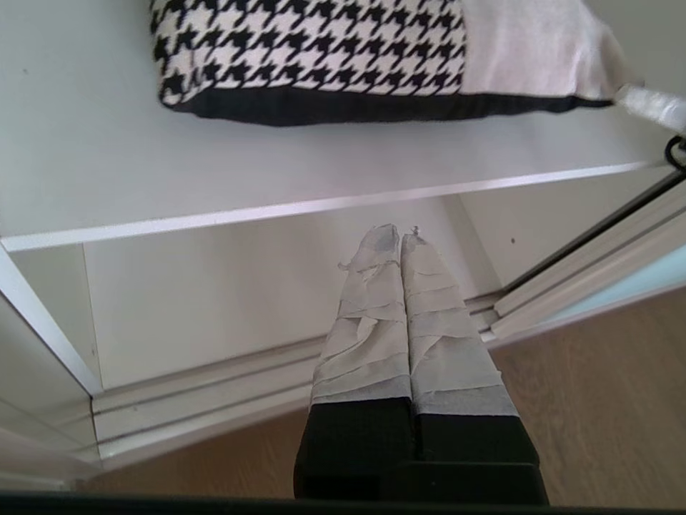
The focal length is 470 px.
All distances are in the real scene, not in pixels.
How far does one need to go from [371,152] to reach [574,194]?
0.43m

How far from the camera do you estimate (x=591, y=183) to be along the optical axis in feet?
2.24

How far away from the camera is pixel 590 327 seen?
1.05 meters

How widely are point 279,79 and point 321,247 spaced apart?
21.72 inches

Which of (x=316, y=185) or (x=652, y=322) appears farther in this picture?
(x=652, y=322)

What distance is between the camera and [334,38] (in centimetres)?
32.2

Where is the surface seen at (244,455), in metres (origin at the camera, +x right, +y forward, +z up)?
(-0.156, 0.734, -0.314)

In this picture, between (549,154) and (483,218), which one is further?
(483,218)

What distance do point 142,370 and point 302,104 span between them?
1.652 ft

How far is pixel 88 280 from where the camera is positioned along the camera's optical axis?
695 millimetres

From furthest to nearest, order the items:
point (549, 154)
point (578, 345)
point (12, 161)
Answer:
point (578, 345) → point (549, 154) → point (12, 161)

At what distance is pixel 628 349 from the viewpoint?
107.0 centimetres

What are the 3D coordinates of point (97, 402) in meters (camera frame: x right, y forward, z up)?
(-0.337, 0.638, -0.199)

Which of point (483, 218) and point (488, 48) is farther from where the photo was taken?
point (483, 218)

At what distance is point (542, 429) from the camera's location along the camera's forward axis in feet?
3.03

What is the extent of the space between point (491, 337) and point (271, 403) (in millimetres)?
446

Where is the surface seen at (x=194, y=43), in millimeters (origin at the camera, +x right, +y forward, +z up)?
(-97, 305, 139)

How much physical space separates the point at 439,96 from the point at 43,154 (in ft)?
0.99

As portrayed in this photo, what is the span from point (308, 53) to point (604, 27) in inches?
12.04

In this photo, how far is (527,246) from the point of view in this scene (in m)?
0.82

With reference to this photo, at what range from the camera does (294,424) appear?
2.546ft

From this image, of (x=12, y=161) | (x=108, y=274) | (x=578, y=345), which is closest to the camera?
(x=12, y=161)

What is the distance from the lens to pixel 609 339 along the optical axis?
1060 mm
